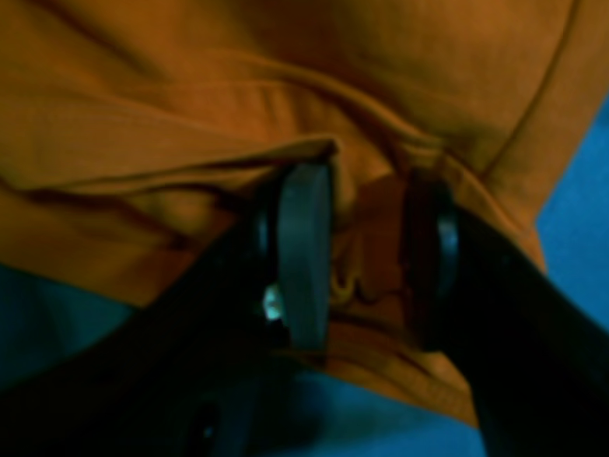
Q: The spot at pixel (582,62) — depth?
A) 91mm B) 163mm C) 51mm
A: A)
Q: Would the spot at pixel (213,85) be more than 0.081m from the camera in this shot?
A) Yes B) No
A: A)
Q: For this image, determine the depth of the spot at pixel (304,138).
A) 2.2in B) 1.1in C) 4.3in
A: C)
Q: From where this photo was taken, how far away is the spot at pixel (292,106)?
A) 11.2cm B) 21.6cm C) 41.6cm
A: A)
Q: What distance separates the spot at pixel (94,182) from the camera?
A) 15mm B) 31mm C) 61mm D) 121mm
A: D)
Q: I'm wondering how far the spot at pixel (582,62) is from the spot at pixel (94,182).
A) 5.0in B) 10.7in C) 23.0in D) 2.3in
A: A)
